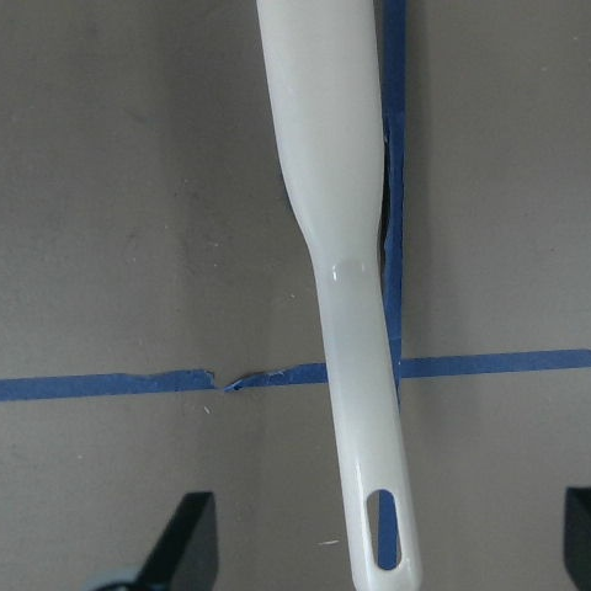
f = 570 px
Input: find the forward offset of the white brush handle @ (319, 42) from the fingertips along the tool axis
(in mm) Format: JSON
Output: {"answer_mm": 41}
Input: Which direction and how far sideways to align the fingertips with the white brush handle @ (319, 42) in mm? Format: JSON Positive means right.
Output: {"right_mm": -21}
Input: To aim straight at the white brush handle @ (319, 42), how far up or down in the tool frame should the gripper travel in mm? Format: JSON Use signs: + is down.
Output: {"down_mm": -139}
